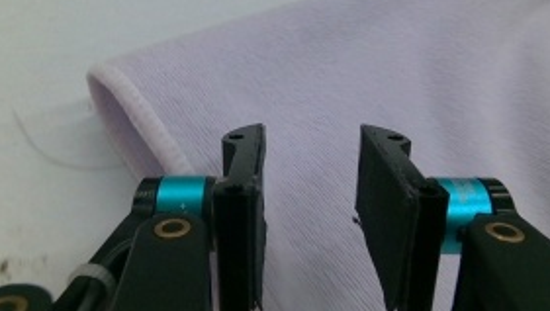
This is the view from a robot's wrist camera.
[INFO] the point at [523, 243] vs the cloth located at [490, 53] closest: The point at [523, 243]
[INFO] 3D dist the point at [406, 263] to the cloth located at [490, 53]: 6.4in
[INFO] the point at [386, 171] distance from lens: 3.4in
